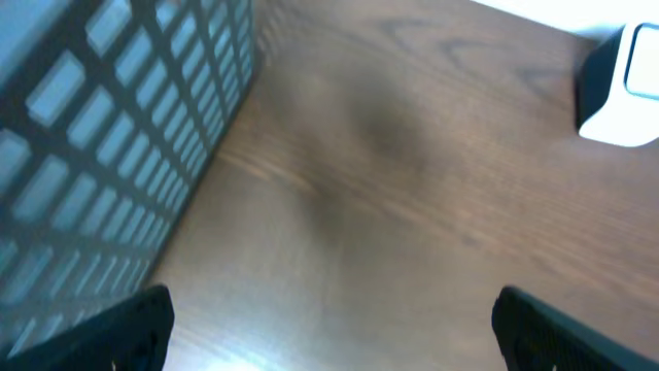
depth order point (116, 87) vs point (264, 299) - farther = Point (264, 299)
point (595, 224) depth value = 38.9 centimeters
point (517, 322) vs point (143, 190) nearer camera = Point (517, 322)
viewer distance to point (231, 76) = 30.0 centimeters
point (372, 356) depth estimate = 32.5 centimeters
